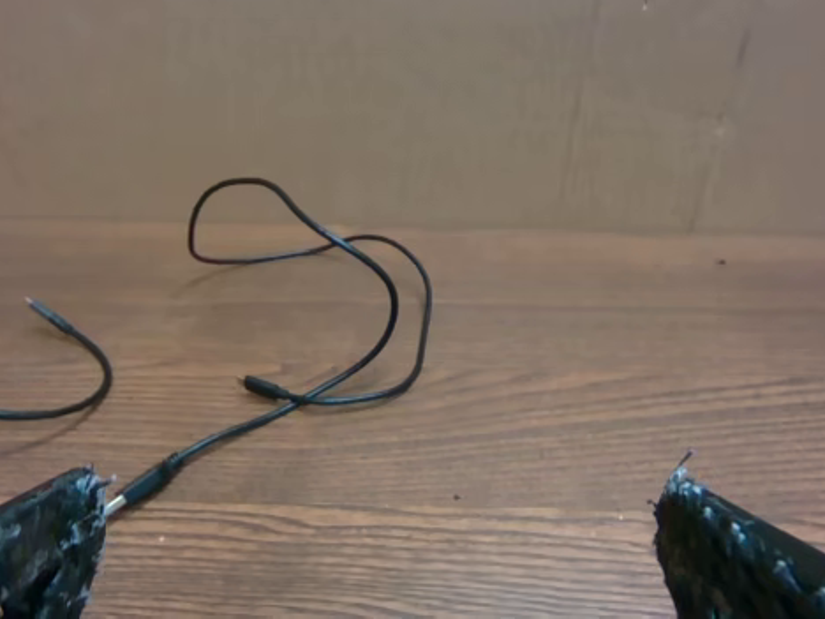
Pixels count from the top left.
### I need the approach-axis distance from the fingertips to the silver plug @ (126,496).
15.0 centimetres

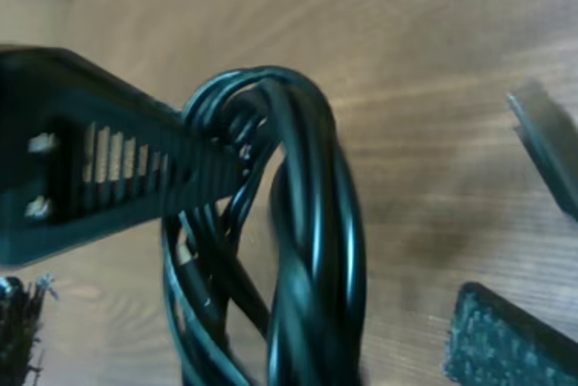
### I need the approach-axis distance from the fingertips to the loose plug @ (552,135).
13.1 centimetres

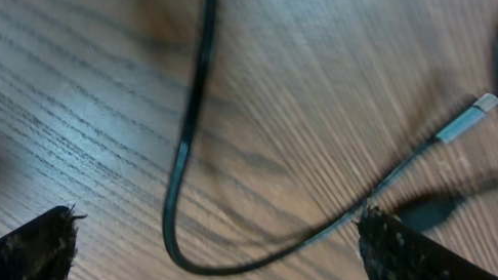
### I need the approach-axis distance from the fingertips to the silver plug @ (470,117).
7.9 centimetres

